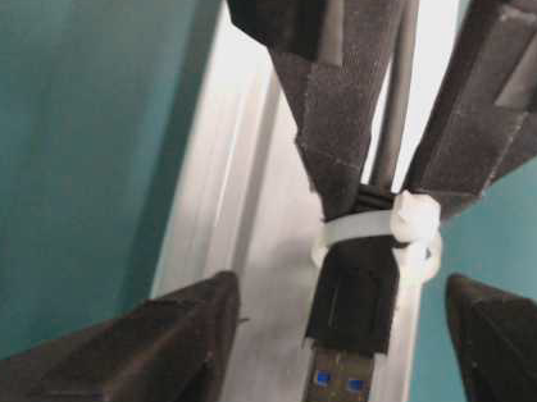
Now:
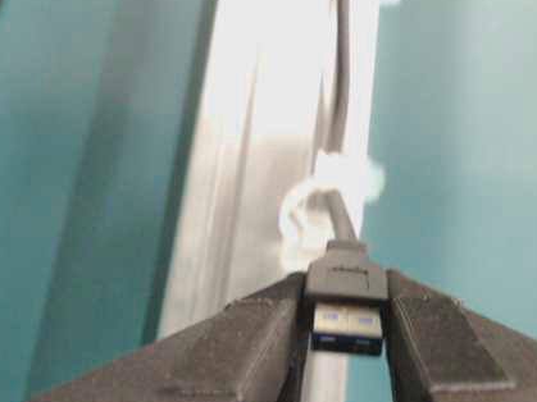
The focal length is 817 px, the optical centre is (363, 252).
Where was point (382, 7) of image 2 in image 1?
out of view
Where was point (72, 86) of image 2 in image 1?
[21, 30]
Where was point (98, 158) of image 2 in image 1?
[49, 136]
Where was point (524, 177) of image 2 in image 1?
out of view
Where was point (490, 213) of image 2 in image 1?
out of view
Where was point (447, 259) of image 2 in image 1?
hidden
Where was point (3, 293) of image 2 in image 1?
out of view
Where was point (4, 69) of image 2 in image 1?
out of view
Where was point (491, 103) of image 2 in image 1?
out of view
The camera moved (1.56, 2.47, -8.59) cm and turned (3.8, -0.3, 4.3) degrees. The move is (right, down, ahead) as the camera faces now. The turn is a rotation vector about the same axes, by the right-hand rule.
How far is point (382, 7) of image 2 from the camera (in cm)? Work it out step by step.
In image 1: out of view, so can't triangulate
Depth ≈ 34.3 cm
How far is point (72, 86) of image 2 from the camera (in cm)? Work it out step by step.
In image 1: (21, 30)
Lens distortion: small
Corrected for the turn = (21, 30) rotated by (-3.8, 0.3, -4.3) degrees = (18, 113)
Parallax in x = 18 − 72 = -54 px
Pixels from centre = 18 − 363 = -345 px
Depth = (focal length × move right − pixels from centre × move ahead) / parallax = (817 × 1.56 − (-345) × (-8.59)) / (-54) = (1274.52 − 2963.55) / (-54) = -1689.03 / (-54) = 31.3 cm
